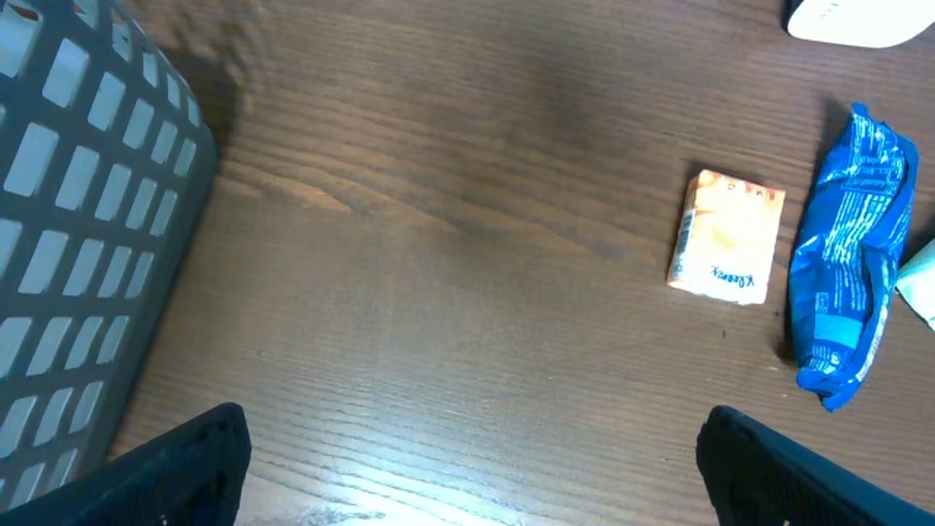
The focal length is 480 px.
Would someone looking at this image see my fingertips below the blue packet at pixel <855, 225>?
Yep.
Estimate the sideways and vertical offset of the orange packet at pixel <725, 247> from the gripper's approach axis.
Right: 15.7cm and down: 4.7cm.
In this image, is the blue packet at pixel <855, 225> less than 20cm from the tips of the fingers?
Nope.
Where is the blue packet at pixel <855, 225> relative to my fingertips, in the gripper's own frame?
Right: 24.5cm, down: 3.7cm and forward: 21.0cm.
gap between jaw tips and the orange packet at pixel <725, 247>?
25.5cm.
